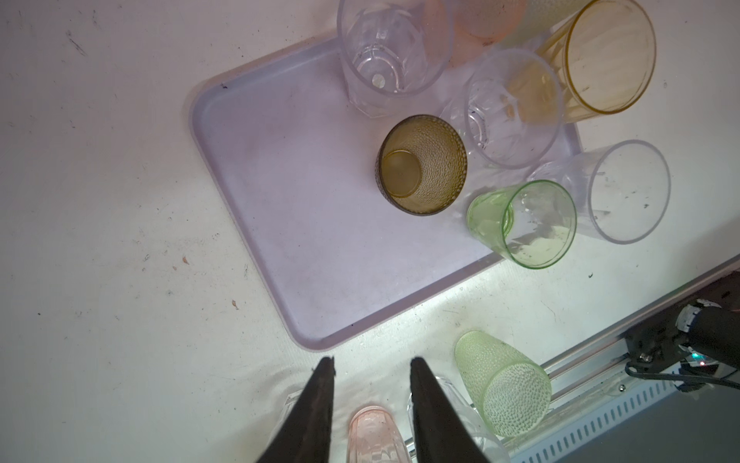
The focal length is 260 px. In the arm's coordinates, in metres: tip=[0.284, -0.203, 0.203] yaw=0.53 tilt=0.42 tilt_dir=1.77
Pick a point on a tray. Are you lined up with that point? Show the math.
Tray: pixel (350, 261)
Going straight down, the gripper lands at: (343, 266)
Error right in the picture ≈ 0.008 m
Error up in the picture ≈ 0.004 m
Picture right, in the arm's axes = (cos(yaw), sin(yaw)) = (cos(0.53), sin(0.53)) = (0.863, 0.506)
Picture up, in the arm's axes = (-sin(yaw), cos(yaw)) = (-0.506, 0.863)
Move = error right * picture right + error up * picture up = 0.008 * (0.863, 0.506) + 0.004 * (-0.506, 0.863) = (0.005, 0.008) m
Target = tip + move = (0.284, -0.203) + (0.005, 0.008) = (0.289, -0.195) m
Length of the move = sqrt(0.005^2 + 0.008^2) = 0.009 m
Lined up (within 0.02 m)? 0.009 < 0.02, so yes
